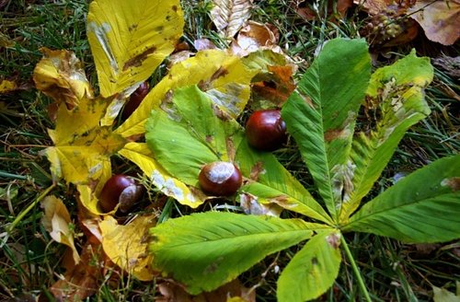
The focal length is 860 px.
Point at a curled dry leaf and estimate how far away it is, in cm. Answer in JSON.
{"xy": [59, 223], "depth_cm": 58.4}
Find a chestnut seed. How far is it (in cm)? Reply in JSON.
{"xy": [220, 179], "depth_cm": 59.0}
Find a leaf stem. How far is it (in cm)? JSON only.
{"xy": [29, 207], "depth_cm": 60.1}
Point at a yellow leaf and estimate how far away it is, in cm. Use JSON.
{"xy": [207, 77], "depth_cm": 63.7}
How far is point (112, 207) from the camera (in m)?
0.610
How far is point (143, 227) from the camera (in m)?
0.599
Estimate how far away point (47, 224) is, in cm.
59.2
